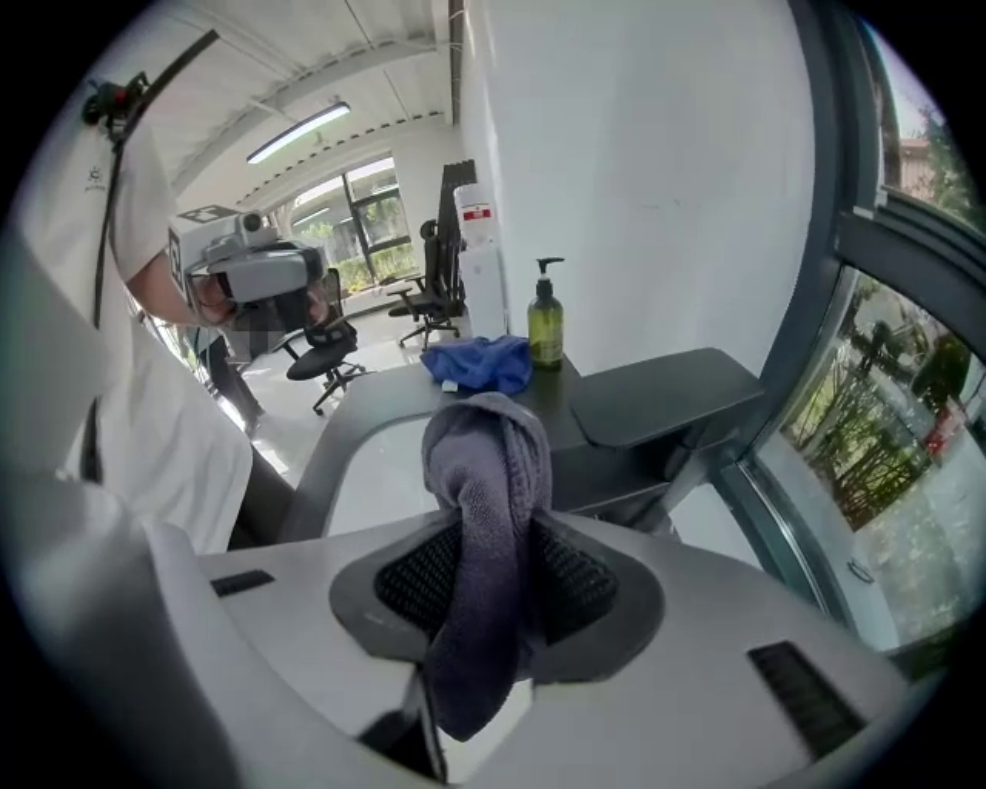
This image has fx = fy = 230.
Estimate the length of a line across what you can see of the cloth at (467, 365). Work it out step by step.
Actual size ≈ 20.0 cm
Edges: (424, 365), (530, 365)
Apparent size = 530 - 424 = 106 px
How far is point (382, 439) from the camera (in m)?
0.354
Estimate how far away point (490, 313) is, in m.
1.829
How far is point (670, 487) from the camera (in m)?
0.112
